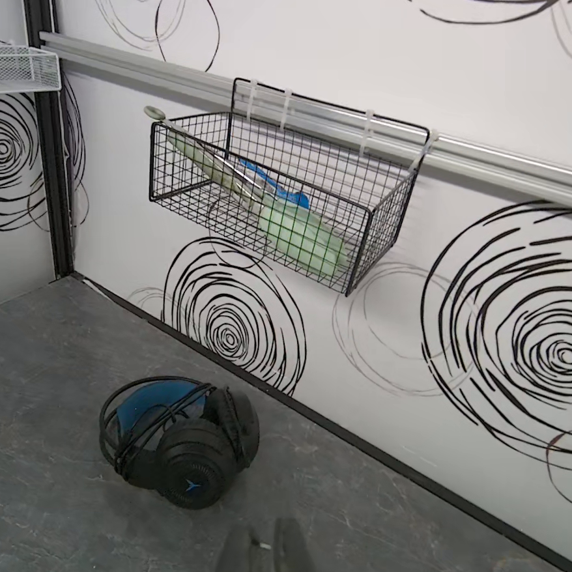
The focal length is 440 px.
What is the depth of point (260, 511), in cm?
55.4
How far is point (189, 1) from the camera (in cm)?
61.1
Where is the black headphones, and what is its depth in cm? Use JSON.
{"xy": [204, 426], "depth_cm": 52.6}
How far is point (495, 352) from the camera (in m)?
0.552
